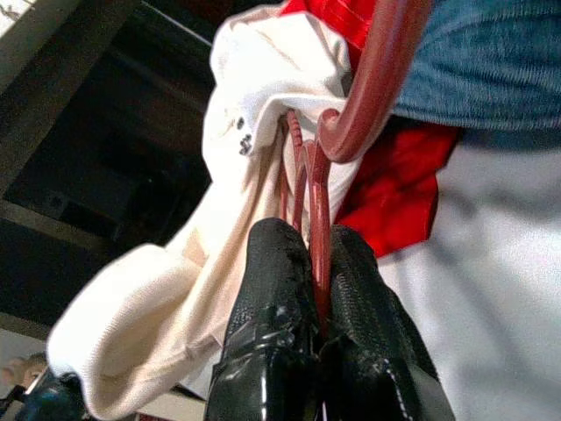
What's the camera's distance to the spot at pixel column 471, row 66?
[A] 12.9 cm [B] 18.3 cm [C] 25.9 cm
[A]

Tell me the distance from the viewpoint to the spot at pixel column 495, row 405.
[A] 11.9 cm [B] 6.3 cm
[A]

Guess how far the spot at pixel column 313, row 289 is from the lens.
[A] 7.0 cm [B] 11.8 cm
[A]

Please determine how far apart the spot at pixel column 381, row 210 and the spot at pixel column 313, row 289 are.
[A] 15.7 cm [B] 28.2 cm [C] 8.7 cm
[A]

